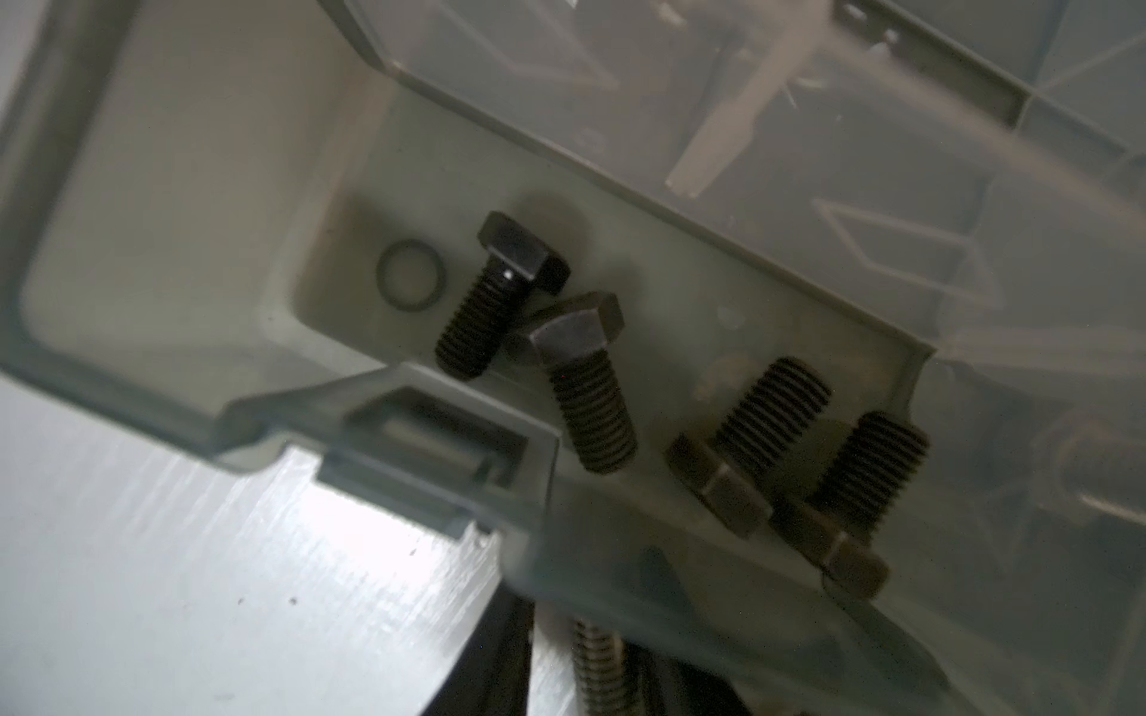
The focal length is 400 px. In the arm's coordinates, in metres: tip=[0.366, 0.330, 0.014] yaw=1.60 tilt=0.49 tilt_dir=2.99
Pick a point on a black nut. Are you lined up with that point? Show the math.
Black nut: at (718, 483)
Where the gripper would land: (582, 579)
Gap right in the picture ≈ 0.024 m
Gap up in the picture ≈ 0.027 m
Picture right, in the arm's axes = (cos(yaw), sin(yaw)) = (cos(1.60), sin(1.60)) = (-0.029, 1.000)
Picture up, in the arm's axes = (-sin(yaw), cos(yaw)) = (-1.000, -0.029)
Move = gap right * picture right + gap up * picture up = 0.024 * (-0.029, 1.000) + 0.027 * (-1.000, -0.029) = (-0.028, 0.023) m
Goal = tip + move = (0.366, 0.330) + (-0.028, 0.023) = (0.338, 0.353) m
Length of the move = sqrt((-0.028)^2 + 0.023^2) = 0.036 m
Lined up (within 0.02 m)? 0.036 >= 0.02, so no
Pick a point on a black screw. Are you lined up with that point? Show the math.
Black screw: at (523, 267)
Where the gripper would land: (582, 579)
Gap right in the picture ≈ -0.014 m
Gap up in the picture ≈ 0.065 m
Picture right, in the arm's axes = (cos(yaw), sin(yaw)) = (cos(1.60), sin(1.60)) = (-0.029, 1.000)
Picture up, in the arm's axes = (-sin(yaw), cos(yaw)) = (-1.000, -0.029)
Move = gap right * picture right + gap up * picture up = -0.014 * (-0.029, 1.000) + 0.065 * (-1.000, -0.029) = (-0.065, -0.016) m
Goal = tip + move = (0.366, 0.330) + (-0.065, -0.016) = (0.301, 0.314) m
Length of the move = sqrt((-0.065)^2 + (-0.016)^2) = 0.067 m
Lined up (within 0.02 m)? 0.067 >= 0.02, so no
